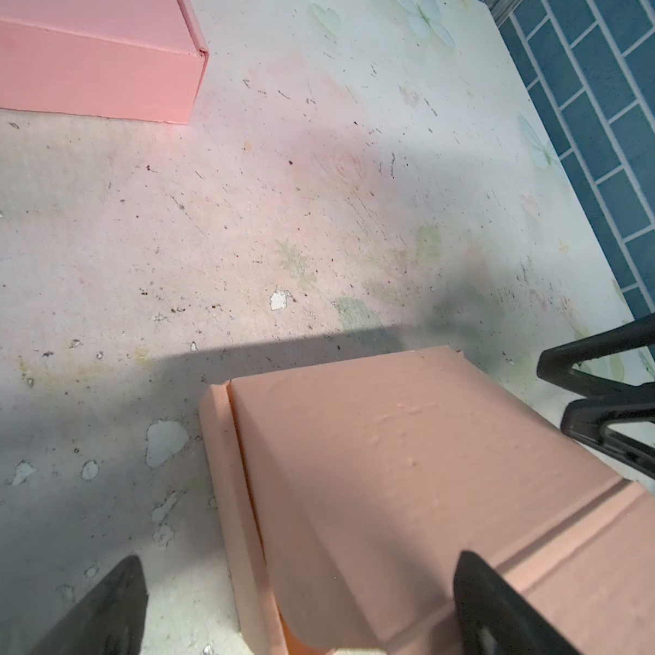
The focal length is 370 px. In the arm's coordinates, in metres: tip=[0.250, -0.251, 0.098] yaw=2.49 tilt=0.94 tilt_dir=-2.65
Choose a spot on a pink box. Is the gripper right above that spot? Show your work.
Pink box: pixel (96, 58)
Spot straight below the gripper: (193, 544)
Gap right in the image: about -0.075 m
Gap up in the image: about 0.203 m
Image right, in the arm's axes = (cos(yaw), sin(yaw)) = (cos(2.49), sin(2.49)) = (-0.795, 0.606)
Image up, in the arm's axes = (-sin(yaw), cos(yaw)) = (-0.606, -0.795)
Move = gap right * image right + gap up * image up = -0.075 * (-0.795, 0.606) + 0.203 * (-0.606, -0.795) = (-0.063, -0.207) m
New position = tip + move = (0.250, -0.251) + (-0.063, -0.207) = (0.187, -0.458) m
Distance to move = sqrt((-0.063)^2 + (-0.207)^2) = 0.216 m
Lined up (within 0.02 m)? 0.216 >= 0.02, so no
